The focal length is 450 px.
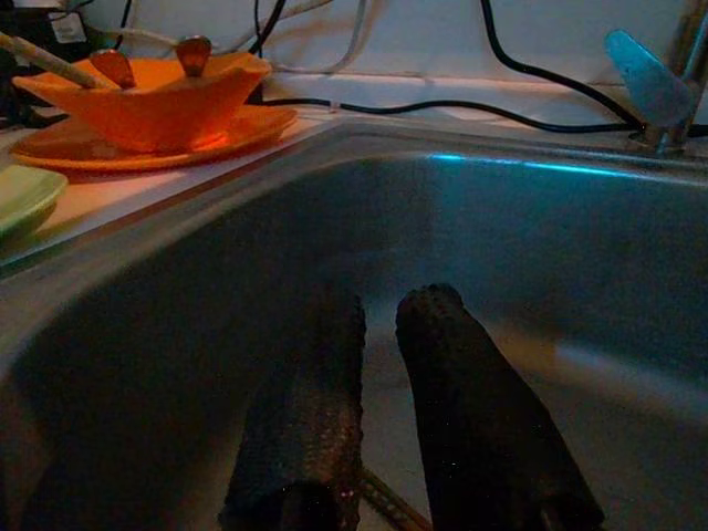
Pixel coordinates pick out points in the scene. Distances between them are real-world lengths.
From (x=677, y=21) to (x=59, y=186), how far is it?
1.416ft

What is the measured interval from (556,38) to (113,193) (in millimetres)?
364

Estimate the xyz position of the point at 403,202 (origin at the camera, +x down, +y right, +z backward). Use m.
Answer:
(-0.049, 0.041, -0.371)

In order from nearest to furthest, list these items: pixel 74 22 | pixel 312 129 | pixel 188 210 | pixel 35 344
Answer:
1. pixel 35 344
2. pixel 188 210
3. pixel 312 129
4. pixel 74 22

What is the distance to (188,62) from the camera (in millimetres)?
281

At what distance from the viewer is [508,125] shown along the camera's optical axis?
1.302 feet

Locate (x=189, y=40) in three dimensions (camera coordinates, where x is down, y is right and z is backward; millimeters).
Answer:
(-131, -97, -261)

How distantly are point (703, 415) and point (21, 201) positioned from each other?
0.469m

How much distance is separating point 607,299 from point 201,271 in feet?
0.974

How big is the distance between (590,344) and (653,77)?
201 mm

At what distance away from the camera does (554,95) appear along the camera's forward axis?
37.8cm

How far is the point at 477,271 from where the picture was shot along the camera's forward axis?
1.248ft

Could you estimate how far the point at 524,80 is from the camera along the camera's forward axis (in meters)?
0.391

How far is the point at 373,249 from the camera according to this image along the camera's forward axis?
1.252 ft

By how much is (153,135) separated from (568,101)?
338 mm

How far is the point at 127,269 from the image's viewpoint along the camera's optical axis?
0.713 feet

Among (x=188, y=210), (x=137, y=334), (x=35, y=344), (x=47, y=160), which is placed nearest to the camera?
(x=35, y=344)

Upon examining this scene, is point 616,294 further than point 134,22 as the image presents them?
No

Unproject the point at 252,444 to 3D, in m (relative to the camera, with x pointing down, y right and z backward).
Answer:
(0.025, -0.014, -0.062)

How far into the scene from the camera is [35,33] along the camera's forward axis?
0.550 m

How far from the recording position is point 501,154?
346 mm

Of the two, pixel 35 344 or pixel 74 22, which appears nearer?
pixel 35 344

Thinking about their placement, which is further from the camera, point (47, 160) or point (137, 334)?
point (47, 160)
